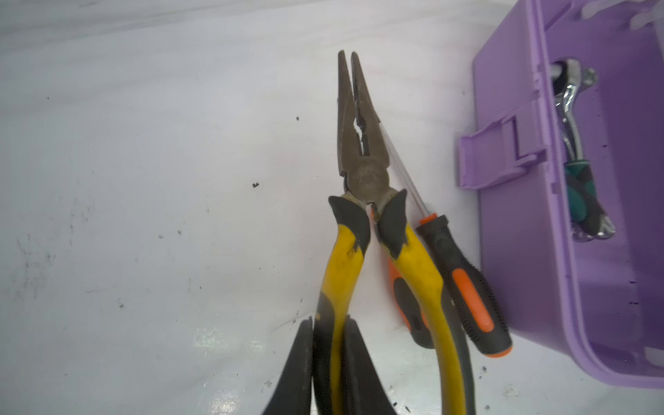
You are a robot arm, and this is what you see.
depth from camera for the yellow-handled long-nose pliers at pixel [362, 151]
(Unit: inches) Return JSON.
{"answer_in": 4.1}

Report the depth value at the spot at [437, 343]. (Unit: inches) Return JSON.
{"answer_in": 3.6}

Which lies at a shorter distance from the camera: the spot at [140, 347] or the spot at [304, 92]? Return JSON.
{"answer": "spot at [140, 347]"}

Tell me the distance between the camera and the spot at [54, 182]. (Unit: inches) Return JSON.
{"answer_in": 7.0}

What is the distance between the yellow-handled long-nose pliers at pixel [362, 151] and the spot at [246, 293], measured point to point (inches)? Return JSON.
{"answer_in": 5.2}

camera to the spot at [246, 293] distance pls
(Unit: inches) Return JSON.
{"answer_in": 6.8}

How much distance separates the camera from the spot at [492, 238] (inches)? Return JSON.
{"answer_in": 7.3}

